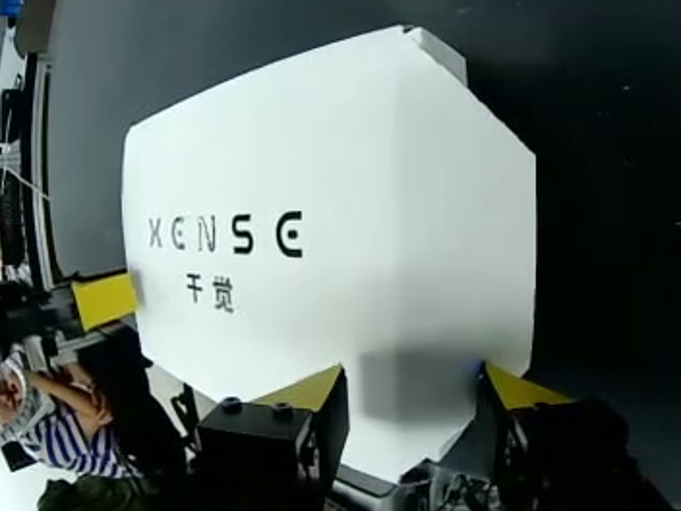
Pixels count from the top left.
the spot at pixel <198, 157> or the spot at pixel <610, 113> farther away ... the spot at pixel <198, 157>
camera-to-spot at pixel <122, 148> distance ... 316 millimeters
distant one of the spot at pixel <279, 59>, the spot at pixel <500, 366> ... the spot at pixel <279, 59>
the spot at pixel <107, 355> depth estimate ... 1260 millimeters
